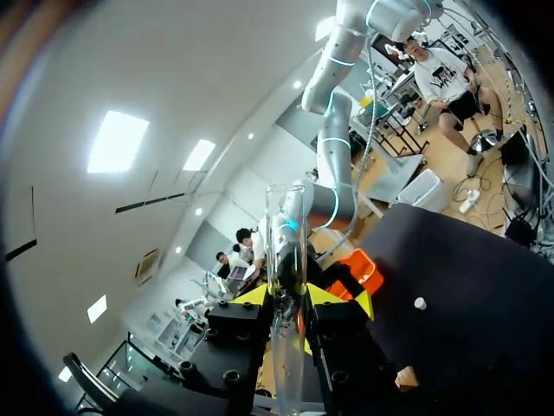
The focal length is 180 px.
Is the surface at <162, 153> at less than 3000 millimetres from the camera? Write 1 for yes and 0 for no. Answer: 1
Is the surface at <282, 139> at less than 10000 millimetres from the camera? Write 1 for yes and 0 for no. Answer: 1
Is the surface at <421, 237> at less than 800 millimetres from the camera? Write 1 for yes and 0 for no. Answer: 1
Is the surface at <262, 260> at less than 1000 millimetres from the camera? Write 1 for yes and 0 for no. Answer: 0
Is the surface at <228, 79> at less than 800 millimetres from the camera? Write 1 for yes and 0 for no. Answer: 0
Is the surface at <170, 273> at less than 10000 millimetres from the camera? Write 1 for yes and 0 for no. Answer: 1
